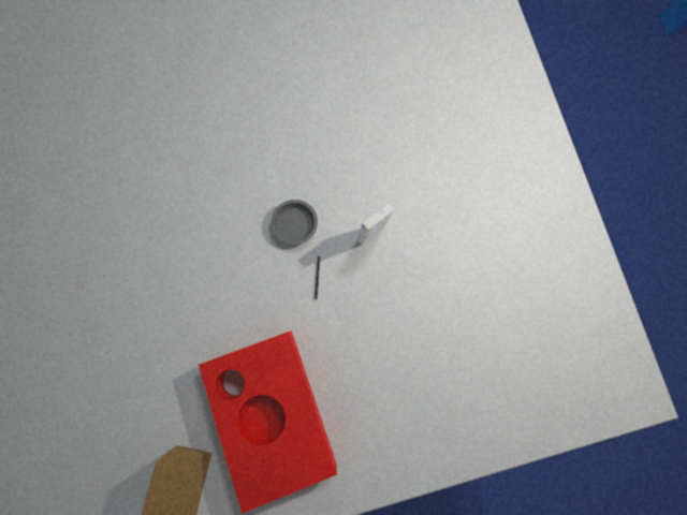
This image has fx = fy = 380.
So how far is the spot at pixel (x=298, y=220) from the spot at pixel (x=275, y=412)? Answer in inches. ~9.2 inches
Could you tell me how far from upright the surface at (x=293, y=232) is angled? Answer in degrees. ~90 deg
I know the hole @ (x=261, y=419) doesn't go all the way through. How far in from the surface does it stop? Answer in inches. ~0.8 inches
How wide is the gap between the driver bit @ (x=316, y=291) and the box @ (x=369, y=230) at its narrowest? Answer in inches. ~2.0 inches
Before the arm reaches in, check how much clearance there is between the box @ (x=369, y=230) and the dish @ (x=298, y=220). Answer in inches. ~2.1 inches
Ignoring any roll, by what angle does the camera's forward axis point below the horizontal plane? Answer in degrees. ~80 deg
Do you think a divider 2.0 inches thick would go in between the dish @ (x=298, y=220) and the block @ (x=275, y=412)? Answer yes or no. yes
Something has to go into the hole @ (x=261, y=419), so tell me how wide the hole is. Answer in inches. ~2.1 inches
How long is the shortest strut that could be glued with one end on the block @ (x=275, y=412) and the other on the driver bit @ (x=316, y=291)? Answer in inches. ~1.9 inches
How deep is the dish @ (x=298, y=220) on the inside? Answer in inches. ~0.4 inches
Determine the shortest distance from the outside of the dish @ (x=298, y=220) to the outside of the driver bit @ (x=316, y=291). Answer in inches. ~0.9 inches
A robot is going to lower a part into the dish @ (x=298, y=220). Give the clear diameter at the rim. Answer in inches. ~2.0 inches
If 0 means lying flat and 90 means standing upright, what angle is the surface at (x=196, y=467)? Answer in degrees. ~51 deg
